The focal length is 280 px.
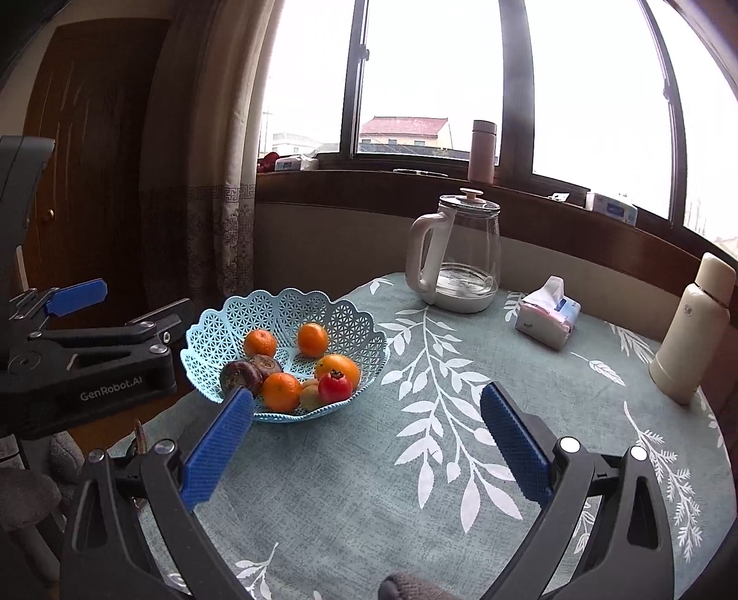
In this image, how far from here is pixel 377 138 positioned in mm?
826

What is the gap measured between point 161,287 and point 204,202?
634mm

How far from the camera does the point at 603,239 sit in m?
0.468

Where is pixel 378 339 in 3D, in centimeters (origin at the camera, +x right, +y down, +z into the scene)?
(1.3, 3.8, 30.6)

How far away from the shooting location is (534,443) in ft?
0.234

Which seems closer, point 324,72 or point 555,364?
point 555,364

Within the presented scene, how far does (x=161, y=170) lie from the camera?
0.960m

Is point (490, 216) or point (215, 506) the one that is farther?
point (490, 216)

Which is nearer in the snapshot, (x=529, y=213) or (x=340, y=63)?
(x=529, y=213)

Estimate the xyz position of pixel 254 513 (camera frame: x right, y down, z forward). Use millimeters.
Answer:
(-84, 156, 158)

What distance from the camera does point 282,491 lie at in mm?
180

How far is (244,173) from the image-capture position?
0.809m

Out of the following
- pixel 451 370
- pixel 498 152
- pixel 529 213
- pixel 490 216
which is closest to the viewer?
pixel 451 370

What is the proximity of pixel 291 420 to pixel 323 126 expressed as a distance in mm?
998

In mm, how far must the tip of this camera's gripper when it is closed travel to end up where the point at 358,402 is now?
167

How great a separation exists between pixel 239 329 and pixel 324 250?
1.862 ft

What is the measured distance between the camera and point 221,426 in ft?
0.270

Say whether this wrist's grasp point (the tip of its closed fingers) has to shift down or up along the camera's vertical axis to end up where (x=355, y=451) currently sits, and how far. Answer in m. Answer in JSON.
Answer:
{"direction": "down", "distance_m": 0.094}

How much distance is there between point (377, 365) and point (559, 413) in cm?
22.7

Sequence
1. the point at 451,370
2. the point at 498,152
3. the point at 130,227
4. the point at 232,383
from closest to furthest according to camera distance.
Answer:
the point at 232,383, the point at 451,370, the point at 498,152, the point at 130,227

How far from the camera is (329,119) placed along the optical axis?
853 millimetres

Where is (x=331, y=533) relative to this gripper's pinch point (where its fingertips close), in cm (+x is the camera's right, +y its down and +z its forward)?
(-2.7, 12.7, 2.4)

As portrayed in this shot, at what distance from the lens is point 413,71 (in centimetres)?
67.0

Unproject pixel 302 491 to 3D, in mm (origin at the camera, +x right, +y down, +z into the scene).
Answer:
(-50, 146, 183)

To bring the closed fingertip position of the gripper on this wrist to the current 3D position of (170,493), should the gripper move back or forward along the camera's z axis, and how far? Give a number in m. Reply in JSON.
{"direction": "back", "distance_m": 0.083}

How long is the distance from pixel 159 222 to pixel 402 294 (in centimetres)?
124.7

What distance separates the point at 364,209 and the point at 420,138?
0.306 meters
